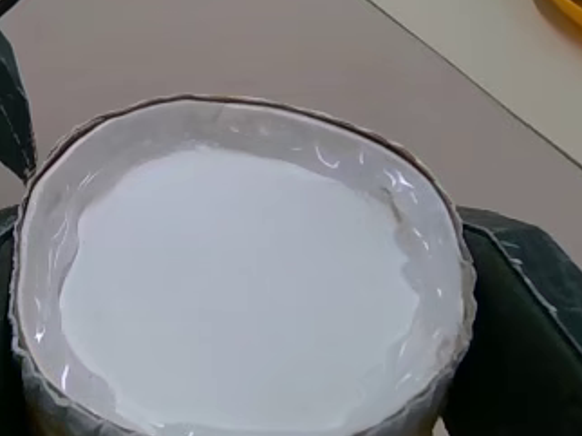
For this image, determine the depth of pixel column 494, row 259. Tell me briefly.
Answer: Its depth is about 8.2 cm.
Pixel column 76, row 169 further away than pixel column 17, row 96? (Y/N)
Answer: N
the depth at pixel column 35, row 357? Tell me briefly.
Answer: Looks like 6.9 cm.
